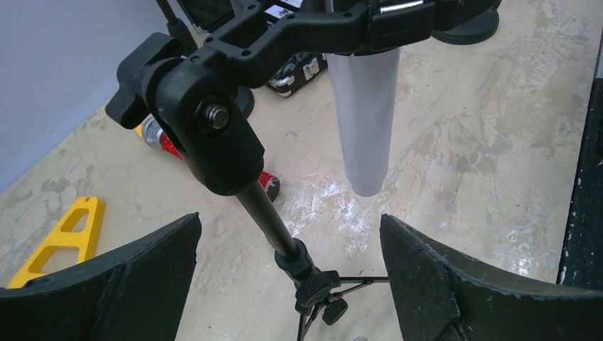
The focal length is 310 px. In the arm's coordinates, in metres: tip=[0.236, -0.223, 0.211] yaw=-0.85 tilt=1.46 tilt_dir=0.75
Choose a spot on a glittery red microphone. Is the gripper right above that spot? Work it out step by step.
Glittery red microphone: pixel (149, 131)
Going straight down, the gripper lands at: (289, 223)
Offset right in the picture: about -0.241 m
Offset up in the picture: about 0.227 m
Picture right, in the arm's axes = (cos(yaw), sin(yaw)) = (cos(-0.85), sin(-0.85)) = (0.660, -0.751)
Picture up, in the arm's axes = (-sin(yaw), cos(yaw)) = (0.751, 0.660)
Move = offset right * picture right + offset up * picture up = -0.241 * (0.660, -0.751) + 0.227 * (0.751, 0.660) = (0.011, 0.331) m
Goal = tip + move = (0.236, -0.223) + (0.011, 0.331) = (0.247, 0.108) m
Length of the move = sqrt(0.011^2 + 0.331^2) = 0.331 m
Lined up (within 0.02 m)? 0.331 >= 0.02, so no
